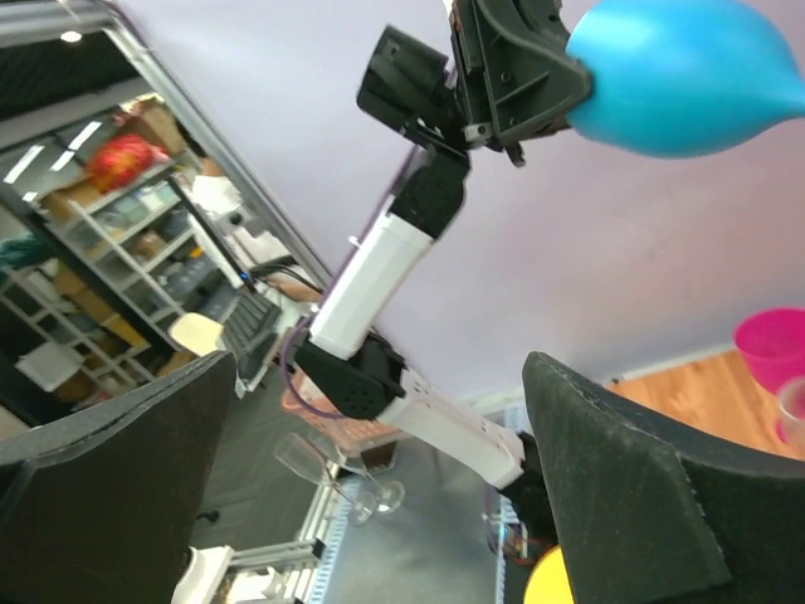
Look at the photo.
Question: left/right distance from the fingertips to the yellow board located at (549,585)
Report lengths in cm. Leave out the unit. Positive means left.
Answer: -10.0

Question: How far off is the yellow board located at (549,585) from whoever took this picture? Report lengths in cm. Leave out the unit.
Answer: 30.0

